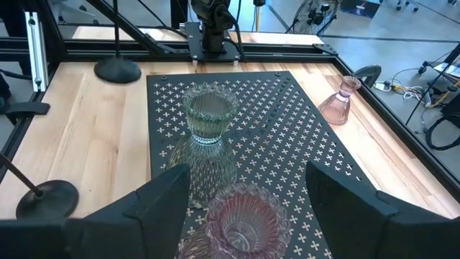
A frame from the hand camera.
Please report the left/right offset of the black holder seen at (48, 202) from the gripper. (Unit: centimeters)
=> 24.5 centimeters left
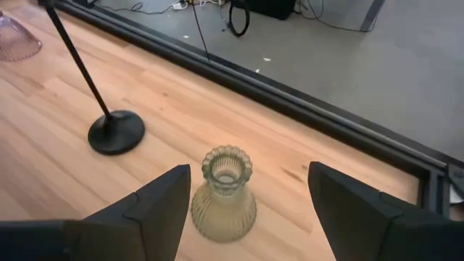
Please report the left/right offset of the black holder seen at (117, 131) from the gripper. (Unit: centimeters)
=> 15.1 centimeters left
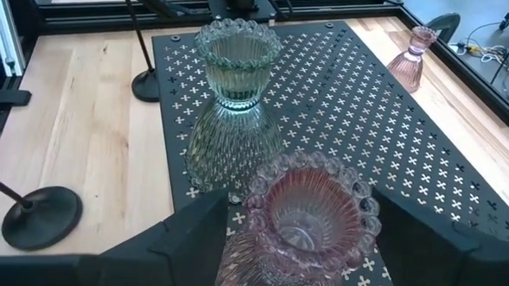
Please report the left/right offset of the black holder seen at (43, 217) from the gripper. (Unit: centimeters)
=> 24.2 centimeters left
